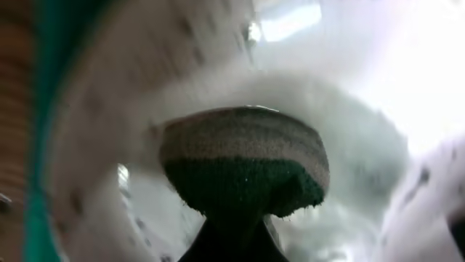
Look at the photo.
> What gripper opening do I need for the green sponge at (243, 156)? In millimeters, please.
Around 51 mm
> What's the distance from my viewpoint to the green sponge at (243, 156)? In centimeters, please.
Around 7.4 cm
